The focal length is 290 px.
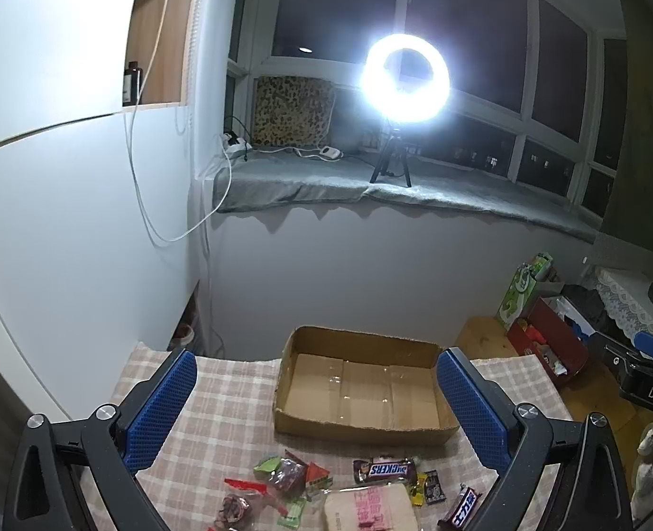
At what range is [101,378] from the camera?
12.44 inches

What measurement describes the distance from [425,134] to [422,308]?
0.968 meters

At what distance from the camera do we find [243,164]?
0.825 m

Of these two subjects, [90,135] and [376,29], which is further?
[376,29]

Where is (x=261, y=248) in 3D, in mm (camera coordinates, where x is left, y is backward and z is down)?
(187, -819, -49)

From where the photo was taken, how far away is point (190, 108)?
0.589 meters

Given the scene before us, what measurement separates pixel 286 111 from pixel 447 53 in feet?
3.096

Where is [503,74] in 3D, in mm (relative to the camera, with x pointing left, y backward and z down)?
(-1054, -1207, -1121)

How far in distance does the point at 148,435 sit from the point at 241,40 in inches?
59.44

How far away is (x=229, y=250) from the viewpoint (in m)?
0.814

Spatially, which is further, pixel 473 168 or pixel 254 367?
pixel 473 168

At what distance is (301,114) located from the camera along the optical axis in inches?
48.53

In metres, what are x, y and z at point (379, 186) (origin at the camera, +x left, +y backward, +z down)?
(-0.142, -0.756, -0.211)

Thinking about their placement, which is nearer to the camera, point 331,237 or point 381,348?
point 381,348

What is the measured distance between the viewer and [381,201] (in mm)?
773

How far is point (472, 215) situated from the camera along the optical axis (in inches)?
31.80

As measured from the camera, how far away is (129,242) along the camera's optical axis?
1.365 feet

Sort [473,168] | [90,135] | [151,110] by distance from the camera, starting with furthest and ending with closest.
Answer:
[473,168]
[151,110]
[90,135]

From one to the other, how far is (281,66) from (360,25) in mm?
456

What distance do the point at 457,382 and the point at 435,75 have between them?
2.947 ft

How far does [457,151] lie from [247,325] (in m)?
1.410

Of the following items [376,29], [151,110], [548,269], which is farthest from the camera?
[376,29]

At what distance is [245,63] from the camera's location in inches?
43.12
